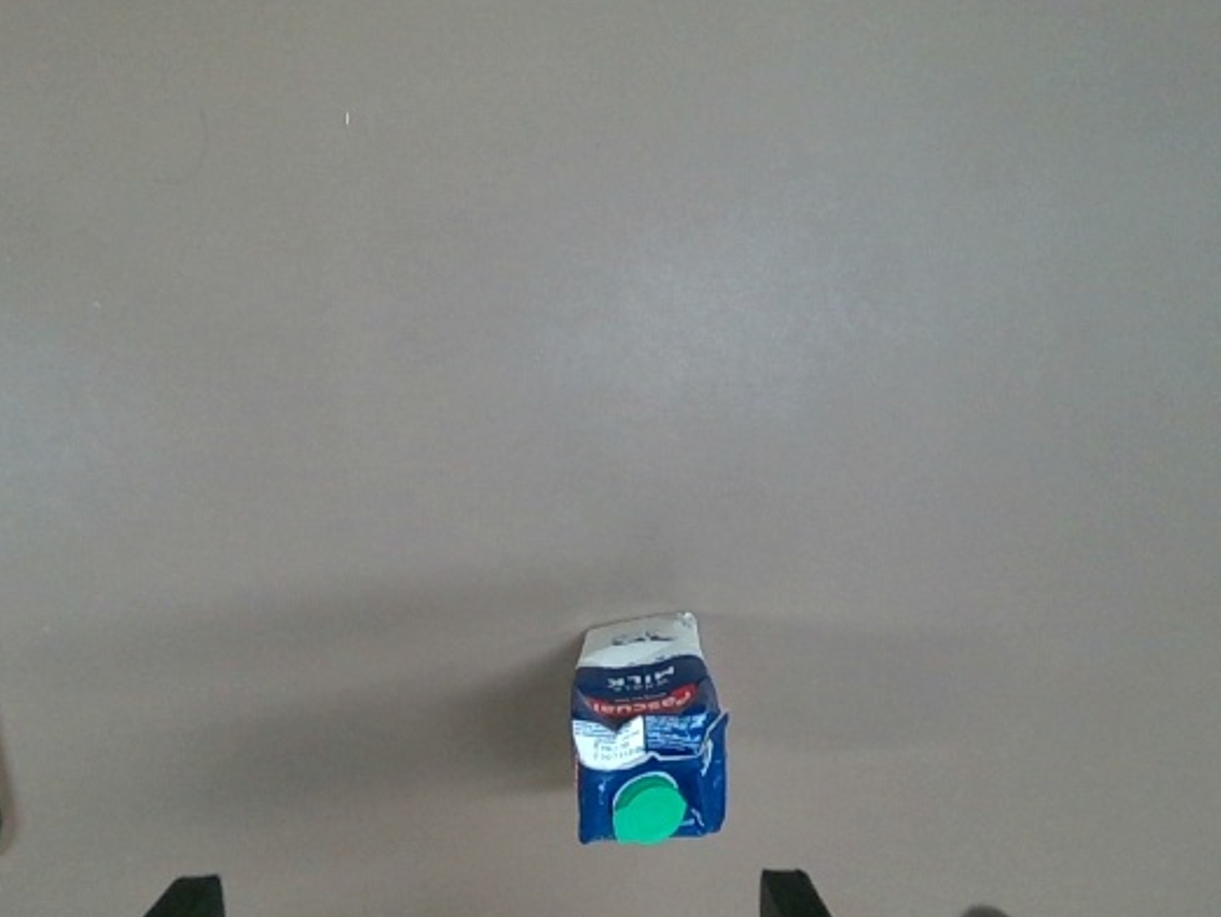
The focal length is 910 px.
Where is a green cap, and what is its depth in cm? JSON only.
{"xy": [649, 805], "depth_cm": 40.8}
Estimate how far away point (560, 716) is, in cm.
61.4
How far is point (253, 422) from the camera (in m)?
0.593
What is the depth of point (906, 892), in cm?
62.2
